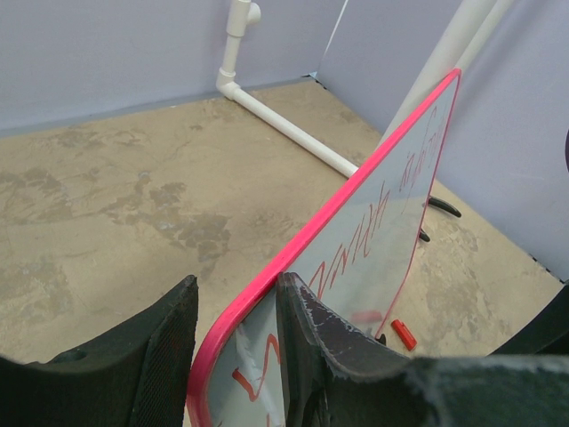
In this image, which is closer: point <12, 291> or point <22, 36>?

point <12, 291>

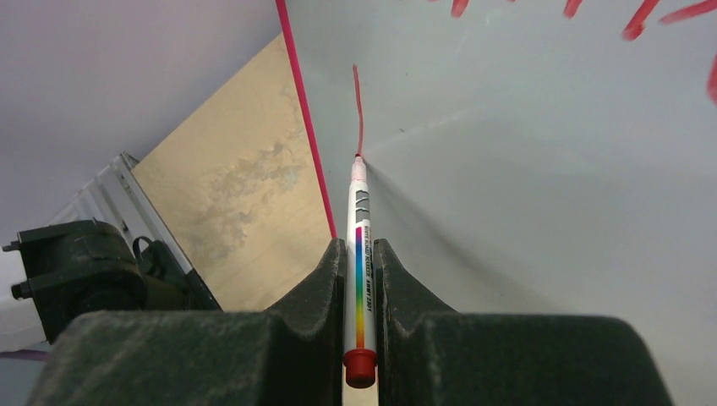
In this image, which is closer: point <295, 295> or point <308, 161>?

point <295, 295>

